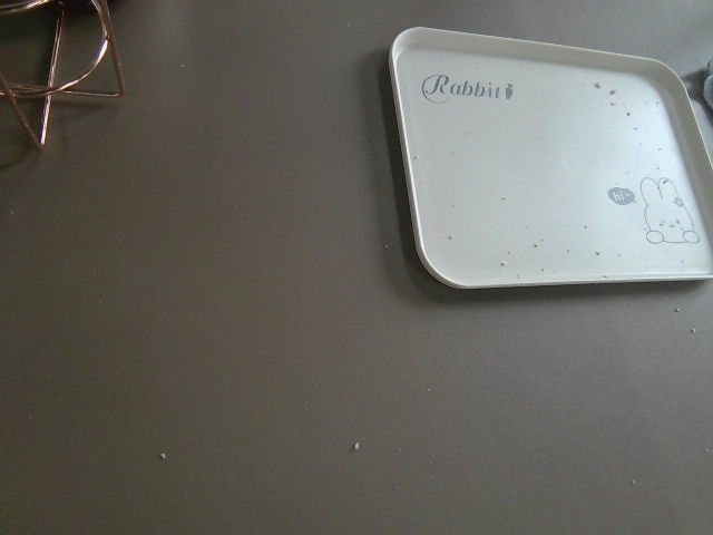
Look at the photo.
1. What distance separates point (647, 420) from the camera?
0.387 meters
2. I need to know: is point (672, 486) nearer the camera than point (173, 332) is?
nope
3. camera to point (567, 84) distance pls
0.469 meters
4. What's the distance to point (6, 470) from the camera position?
0.264 meters
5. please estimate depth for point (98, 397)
0.286 meters
